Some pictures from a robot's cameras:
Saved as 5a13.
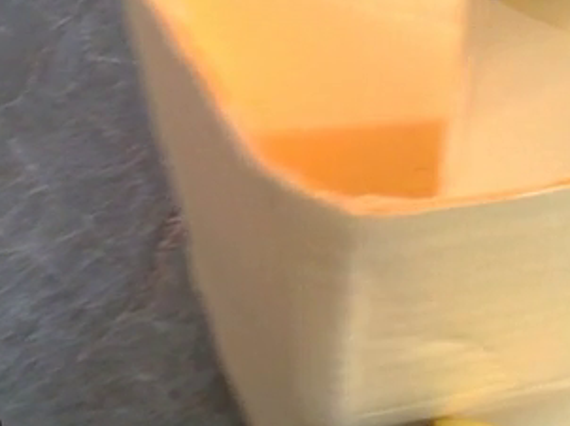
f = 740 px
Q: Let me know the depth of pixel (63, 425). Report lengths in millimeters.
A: 141 millimeters
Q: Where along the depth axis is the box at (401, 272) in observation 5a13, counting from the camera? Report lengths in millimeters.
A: 71 millimeters
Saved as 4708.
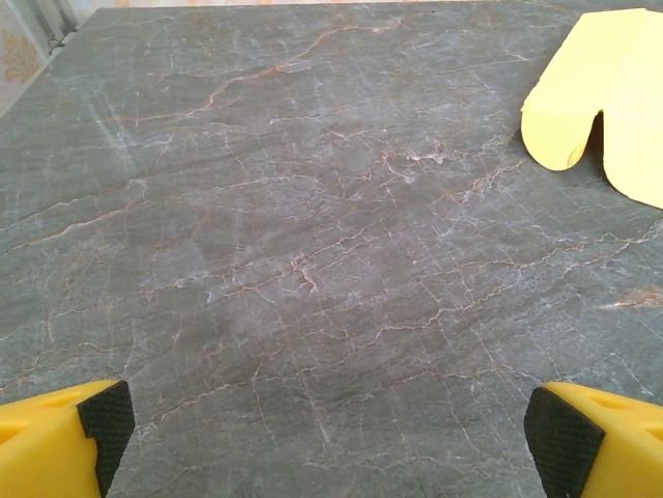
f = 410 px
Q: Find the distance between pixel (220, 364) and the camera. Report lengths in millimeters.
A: 170 millimeters
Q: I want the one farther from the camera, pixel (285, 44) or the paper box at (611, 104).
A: pixel (285, 44)
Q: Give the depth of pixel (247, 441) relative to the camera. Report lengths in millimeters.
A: 151 millimeters
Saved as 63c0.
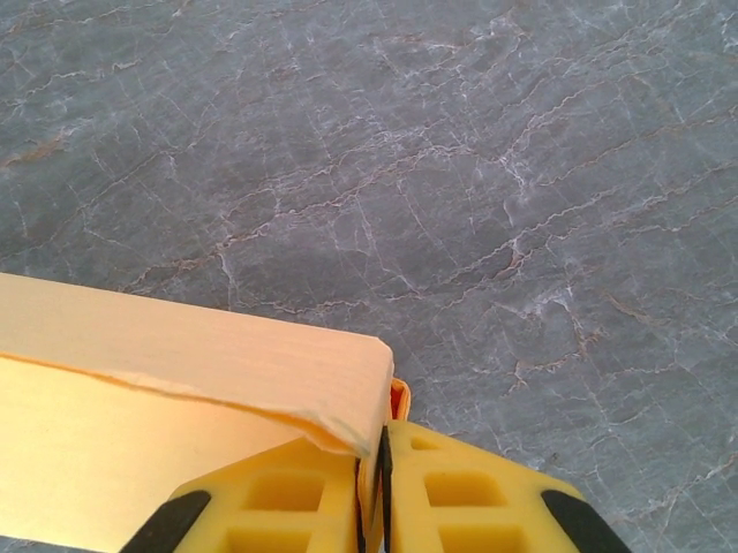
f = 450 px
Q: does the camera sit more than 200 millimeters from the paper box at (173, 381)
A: nope
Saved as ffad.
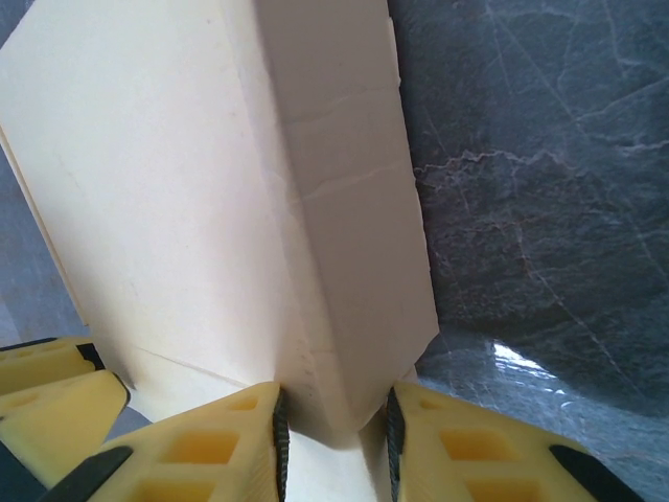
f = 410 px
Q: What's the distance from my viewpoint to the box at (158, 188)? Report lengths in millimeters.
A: 93 millimeters
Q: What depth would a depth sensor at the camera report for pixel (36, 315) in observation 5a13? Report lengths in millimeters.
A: 149 millimeters
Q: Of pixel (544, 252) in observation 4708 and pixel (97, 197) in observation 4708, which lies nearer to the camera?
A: pixel (544, 252) in observation 4708
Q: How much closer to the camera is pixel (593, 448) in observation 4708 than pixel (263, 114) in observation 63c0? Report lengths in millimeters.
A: 166 millimeters
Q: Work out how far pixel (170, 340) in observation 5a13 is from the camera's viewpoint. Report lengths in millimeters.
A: 156 millimeters
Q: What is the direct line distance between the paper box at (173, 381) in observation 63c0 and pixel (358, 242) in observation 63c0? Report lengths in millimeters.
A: 132 millimeters
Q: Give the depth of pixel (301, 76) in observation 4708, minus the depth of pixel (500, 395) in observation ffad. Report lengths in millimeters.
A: 200 millimeters
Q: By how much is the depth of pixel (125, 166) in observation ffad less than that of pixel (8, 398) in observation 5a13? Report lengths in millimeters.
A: 41 millimeters
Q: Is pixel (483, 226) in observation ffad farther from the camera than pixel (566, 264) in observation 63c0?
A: nope
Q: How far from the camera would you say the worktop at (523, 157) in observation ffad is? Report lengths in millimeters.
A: 82 millimeters
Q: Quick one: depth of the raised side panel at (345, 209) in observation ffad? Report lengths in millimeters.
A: 75 millimeters
